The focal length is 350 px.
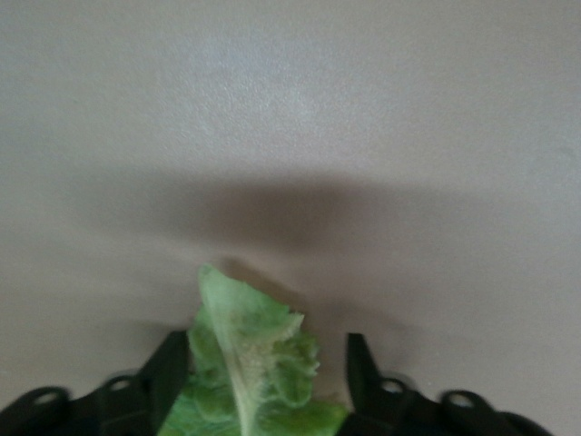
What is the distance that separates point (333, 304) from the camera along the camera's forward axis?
168 mm

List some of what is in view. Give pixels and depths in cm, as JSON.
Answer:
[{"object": "lettuce leaf", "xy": [250, 363], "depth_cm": 15.1}]

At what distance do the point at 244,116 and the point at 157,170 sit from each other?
46 millimetres

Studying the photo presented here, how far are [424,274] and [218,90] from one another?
125 millimetres

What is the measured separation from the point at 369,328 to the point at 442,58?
0.414ft

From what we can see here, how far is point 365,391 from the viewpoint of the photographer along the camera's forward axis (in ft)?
0.381

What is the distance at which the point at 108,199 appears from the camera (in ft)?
0.518

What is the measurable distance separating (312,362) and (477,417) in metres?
0.081

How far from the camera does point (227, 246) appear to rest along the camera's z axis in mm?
162

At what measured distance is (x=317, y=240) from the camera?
0.162 m

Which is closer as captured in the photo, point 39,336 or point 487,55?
point 487,55

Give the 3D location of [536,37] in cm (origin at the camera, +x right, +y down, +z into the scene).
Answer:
(10.3, -7.7, 14.8)

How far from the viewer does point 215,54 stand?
148 millimetres

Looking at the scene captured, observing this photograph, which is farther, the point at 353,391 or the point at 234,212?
the point at 234,212

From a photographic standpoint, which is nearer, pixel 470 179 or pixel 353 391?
pixel 353 391

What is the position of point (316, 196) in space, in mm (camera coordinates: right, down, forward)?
(11, -10, 159)

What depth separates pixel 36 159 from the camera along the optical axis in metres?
0.154

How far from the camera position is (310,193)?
0.158 metres
